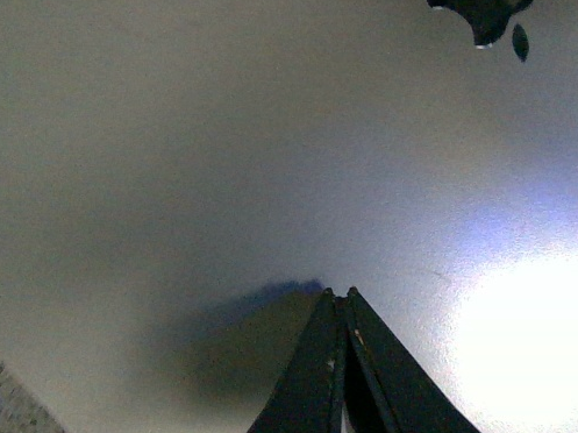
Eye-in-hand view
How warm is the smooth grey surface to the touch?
I can't tell its temperature from a photo.
Give me the depth of the spot at (211,130). Roughly is fine.
11 cm
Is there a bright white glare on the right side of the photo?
Yes, there is a bright white glare on the right side.
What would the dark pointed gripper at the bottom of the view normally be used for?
Grasping and picking up objects
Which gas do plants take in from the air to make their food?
Carbon dioxide
